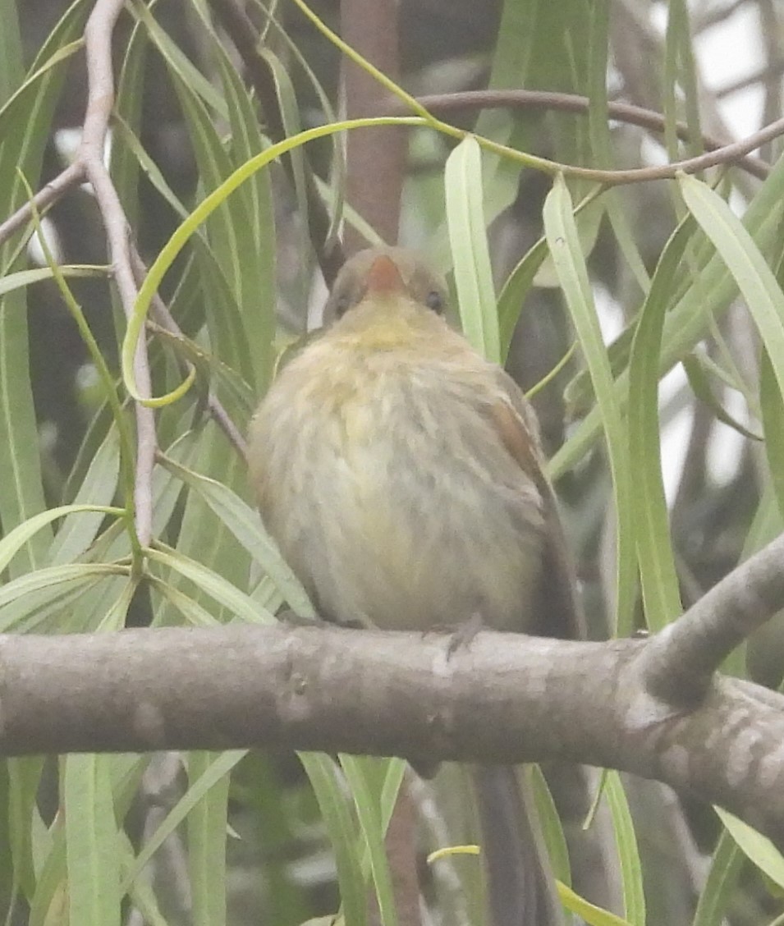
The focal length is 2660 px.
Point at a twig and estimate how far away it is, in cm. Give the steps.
Pixel: (176, 332)
Endpoints: (130, 245), (245, 458)
Apparent size = sqrt((245 - 130)^2 + (458 - 245)^2) = 242 px
Physical size: about 4.9 cm
Distance = focal length * physical size / apparent size = 2660 * 4.9 / 242 = 53.9 cm
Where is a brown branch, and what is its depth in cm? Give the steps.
Pixel: (573, 107)
Endpoints: (392, 107), (767, 165)
Apparent size = sqrt((767 - 392)^2 + (165 - 107)^2) = 379 px
Physical size: about 8.4 cm
Distance = focal length * physical size / apparent size = 2660 * 8.4 / 379 = 59.0 cm
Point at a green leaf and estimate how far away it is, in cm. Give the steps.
Pixel: (600, 381)
Endpoints: (559, 177), (630, 629)
Apparent size = sqrt((630 - 559)^2 + (629 - 177)^2) = 458 px
Physical size: about 7.8 cm
Distance = focal length * physical size / apparent size = 2660 * 7.8 / 458 = 45.3 cm
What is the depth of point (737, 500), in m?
0.773
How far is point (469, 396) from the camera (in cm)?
56.0
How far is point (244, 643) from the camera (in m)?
0.445
